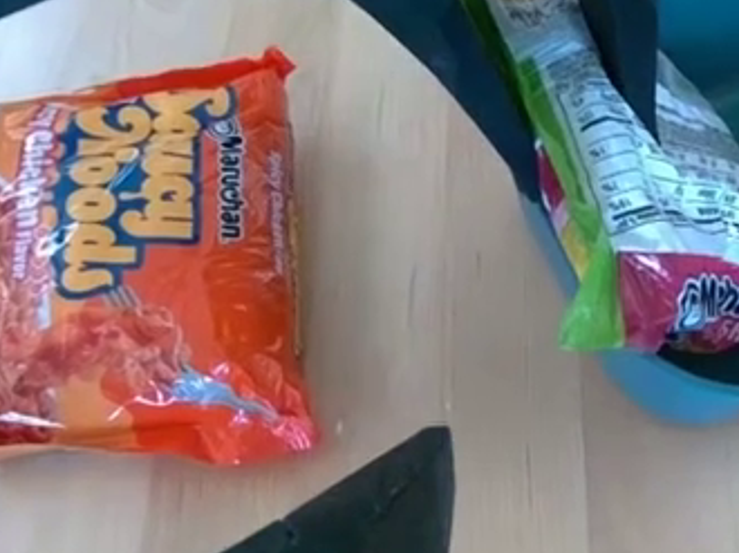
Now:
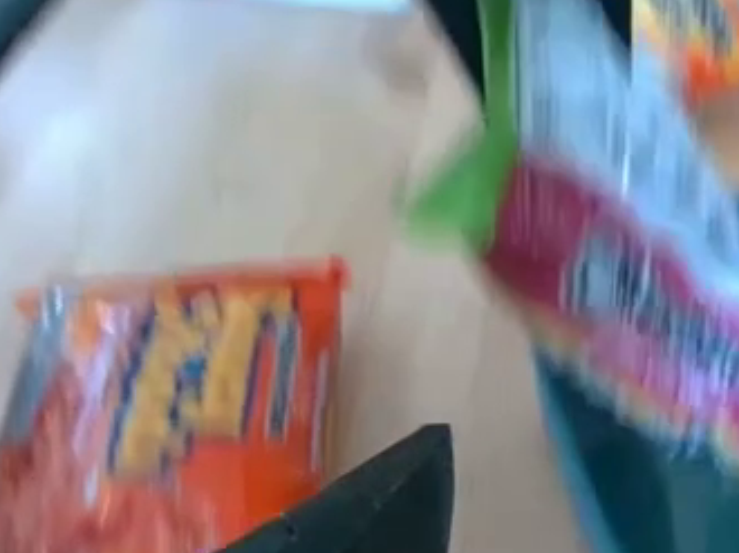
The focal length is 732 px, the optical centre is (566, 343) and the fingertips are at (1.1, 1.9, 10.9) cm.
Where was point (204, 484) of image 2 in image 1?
[164, 294]
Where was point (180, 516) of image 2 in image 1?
[144, 328]
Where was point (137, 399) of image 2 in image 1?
[75, 214]
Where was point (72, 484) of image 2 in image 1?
[24, 311]
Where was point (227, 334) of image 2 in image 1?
[162, 140]
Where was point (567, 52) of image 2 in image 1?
out of view
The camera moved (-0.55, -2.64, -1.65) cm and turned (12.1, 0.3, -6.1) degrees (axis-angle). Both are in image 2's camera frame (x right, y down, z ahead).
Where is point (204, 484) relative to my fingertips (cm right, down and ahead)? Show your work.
Same point in image 1: (164, 294)
Lens distortion: small
With the camera's turn undone = (164, 294) rotated by (-12.1, -0.3, 6.1) degrees = (157, 406)
Disparity in y = 406 - 484 = -78 px
Pixels from centre = 406 - 343 = 63 px
Depth = (focal length · move down - pixels from centre · move ahead) / disparity = (732 · (-2.64) - 63 · (-1.65)) / (-78) = (-1932.48 - (-103.95)) / (-78) = -1828.53 / (-78) = 23.4 cm
Right of the camera = (x - centre x) · depth / focal length = (204 - 566) · 23.4 / 732 = -11.6 cm
Down from the camera = (y - centre y) · depth / focal length = (484 - 343) · 23.4 / 732 = 4.5 cm
From the fingertips = (right, down, depth) - fingertips = (-11.6, 4.5, 23.4) - (1.1, 1.9, 10.9) = (-12.7, 2.6, 12.5) cm
Between the fingers? no
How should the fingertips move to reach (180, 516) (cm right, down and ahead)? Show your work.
Same point in image 1: (144, 328)
Lens distortion: small
With the camera's turn undone = (144, 328) rotated by (-12.1, -0.3, 6.1) degrees = (130, 438)
Disparity in y = 438 - 516 = -78 px
Pixels from centre = 438 - 343 = 95 px
Depth = (focal length · move down - pixels from centre · move ahead) / disparity = (732 · (-2.64) - 95 · (-1.65)) / (-78) = (-1932.48 - (-156.75)) / (-78) = -1775.73 / (-78) = 22.8 cm
Right of the camera = (x - centre x) · depth / focal length = (180 - 566) · 22.8 / 732 = -12.0 cm
Down from the camera = (y - centre y) · depth / focal length = (516 - 343) · 22.8 / 732 = 5.4 cm
From the fingertips = (right, down, depth) - fingertips = (-12.0, 5.4, 22.8) - (1.1, 1.9, 10.9) = (-13.1, 3.5, 11.9) cm
Between the fingers? no
